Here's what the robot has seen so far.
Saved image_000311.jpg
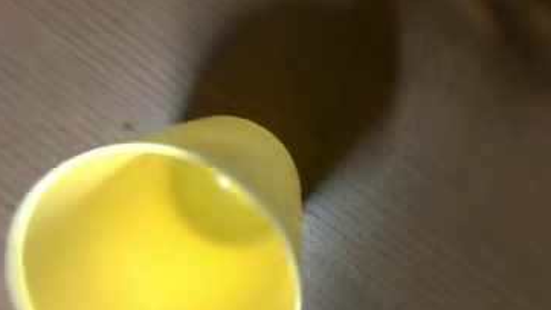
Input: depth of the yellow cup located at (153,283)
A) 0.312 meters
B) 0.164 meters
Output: B) 0.164 meters
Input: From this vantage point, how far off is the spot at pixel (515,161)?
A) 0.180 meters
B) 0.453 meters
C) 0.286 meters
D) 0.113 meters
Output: A) 0.180 meters
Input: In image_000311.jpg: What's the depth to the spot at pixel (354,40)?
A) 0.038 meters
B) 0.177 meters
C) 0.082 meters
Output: B) 0.177 meters
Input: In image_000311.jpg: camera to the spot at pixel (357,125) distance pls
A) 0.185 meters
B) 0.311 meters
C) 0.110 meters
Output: A) 0.185 meters
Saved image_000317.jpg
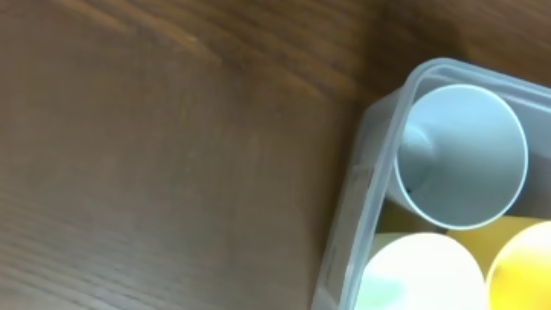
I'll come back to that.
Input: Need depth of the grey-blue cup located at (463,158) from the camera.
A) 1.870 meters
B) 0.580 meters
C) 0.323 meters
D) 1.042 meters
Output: C) 0.323 meters
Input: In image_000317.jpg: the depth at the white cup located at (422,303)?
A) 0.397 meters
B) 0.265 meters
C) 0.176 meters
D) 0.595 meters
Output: B) 0.265 meters
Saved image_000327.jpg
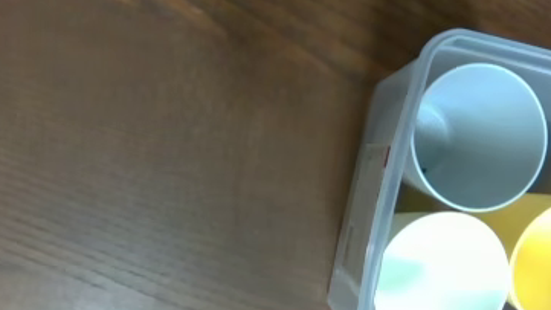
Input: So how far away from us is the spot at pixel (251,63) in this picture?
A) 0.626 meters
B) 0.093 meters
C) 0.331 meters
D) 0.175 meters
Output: C) 0.331 meters
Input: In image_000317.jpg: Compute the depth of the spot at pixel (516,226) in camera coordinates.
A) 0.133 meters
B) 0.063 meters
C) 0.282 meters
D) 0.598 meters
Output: C) 0.282 meters
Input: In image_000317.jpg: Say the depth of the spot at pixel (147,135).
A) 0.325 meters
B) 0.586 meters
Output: A) 0.325 meters
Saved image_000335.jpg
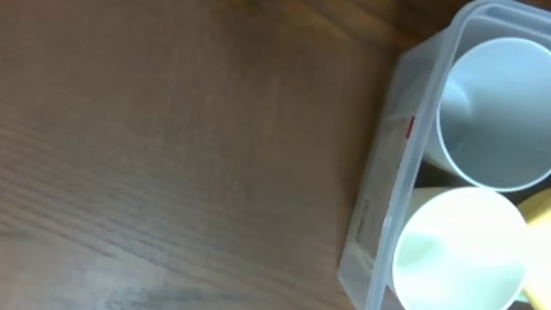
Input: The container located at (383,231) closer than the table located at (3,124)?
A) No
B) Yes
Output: B) Yes
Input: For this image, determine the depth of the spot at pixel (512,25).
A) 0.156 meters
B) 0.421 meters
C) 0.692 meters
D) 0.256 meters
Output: D) 0.256 meters
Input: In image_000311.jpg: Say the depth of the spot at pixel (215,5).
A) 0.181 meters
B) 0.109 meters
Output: A) 0.181 meters
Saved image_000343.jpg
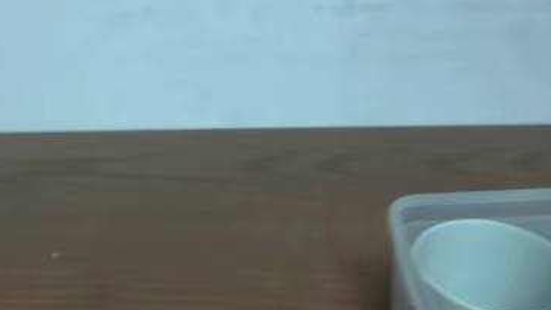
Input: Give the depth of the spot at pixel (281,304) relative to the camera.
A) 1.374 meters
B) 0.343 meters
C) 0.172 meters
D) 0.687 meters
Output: B) 0.343 meters
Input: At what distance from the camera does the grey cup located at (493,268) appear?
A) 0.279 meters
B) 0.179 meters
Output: A) 0.279 meters
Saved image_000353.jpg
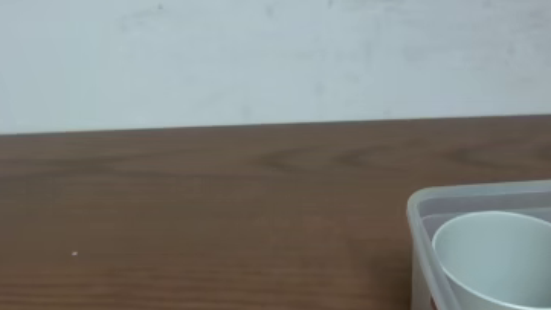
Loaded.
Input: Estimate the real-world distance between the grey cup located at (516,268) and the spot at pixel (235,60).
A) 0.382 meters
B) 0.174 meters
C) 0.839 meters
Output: A) 0.382 meters
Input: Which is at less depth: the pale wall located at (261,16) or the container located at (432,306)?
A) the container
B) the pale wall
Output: A) the container
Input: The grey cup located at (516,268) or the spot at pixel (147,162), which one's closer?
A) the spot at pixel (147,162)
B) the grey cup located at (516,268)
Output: B) the grey cup located at (516,268)
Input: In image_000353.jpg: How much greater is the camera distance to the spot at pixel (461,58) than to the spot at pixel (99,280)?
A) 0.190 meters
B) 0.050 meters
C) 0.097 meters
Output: A) 0.190 meters
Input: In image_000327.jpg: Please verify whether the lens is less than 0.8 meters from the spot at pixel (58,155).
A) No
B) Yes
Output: B) Yes
